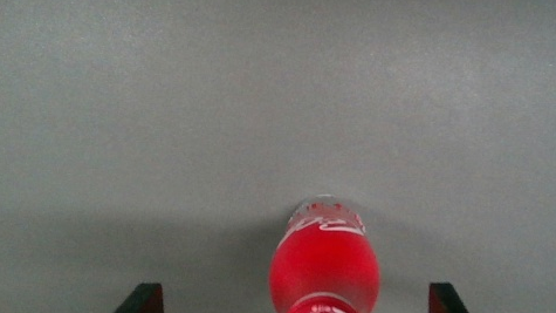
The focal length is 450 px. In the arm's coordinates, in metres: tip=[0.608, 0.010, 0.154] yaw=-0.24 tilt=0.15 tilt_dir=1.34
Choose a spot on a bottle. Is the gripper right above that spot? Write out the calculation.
Bottle: pixel (324, 265)
Going straight down, the gripper lands at: (290, 291)
Gap right in the picture ≈ 0.011 m
Gap up in the picture ≈ 0.004 m
Picture right, in the arm's axes = (cos(yaw), sin(yaw)) = (cos(-0.24), sin(-0.24)) = (0.971, -0.238)
Picture up, in the arm's axes = (-sin(yaw), cos(yaw)) = (0.238, 0.971)
Move = gap right × picture right + gap up × picture up = 0.011 × (0.971, -0.238) + 0.004 × (0.238, 0.971) = (0.012, 0.001) m
New position = tip + move = (0.608, 0.010) + (0.012, 0.001) = (0.620, 0.011) m
Distance to move = √(0.012² + 0.001²) = 0.012 m
Lined up (within 0.02 m)? 0.012 < 0.02, so yes
